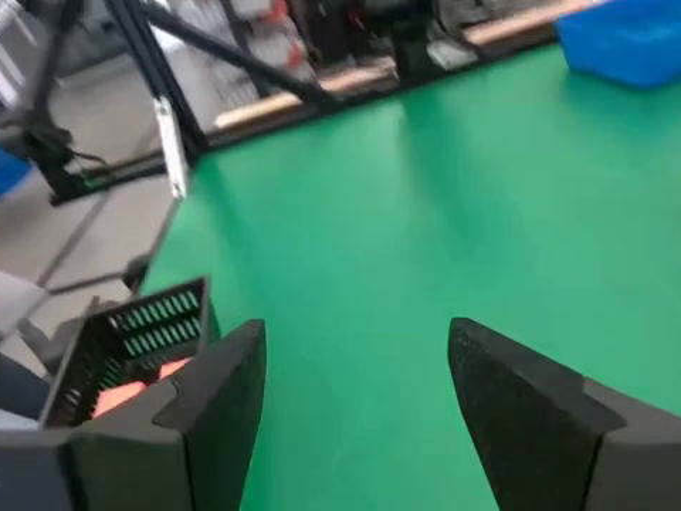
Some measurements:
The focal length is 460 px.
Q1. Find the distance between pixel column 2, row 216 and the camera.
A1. Estimated at 306.1 cm.

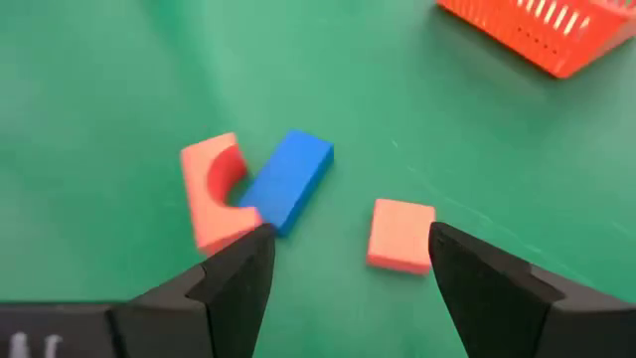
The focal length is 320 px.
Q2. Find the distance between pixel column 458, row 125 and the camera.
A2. Estimated at 19.6 cm.

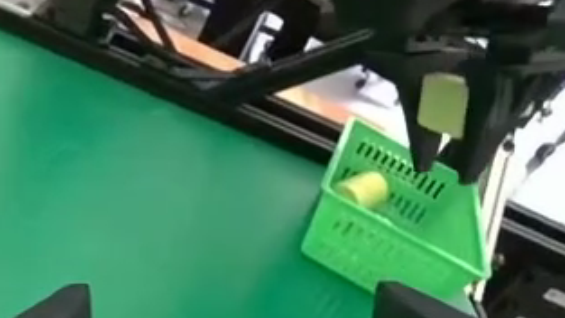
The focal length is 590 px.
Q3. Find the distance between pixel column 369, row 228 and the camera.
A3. Estimated at 37.3 cm.

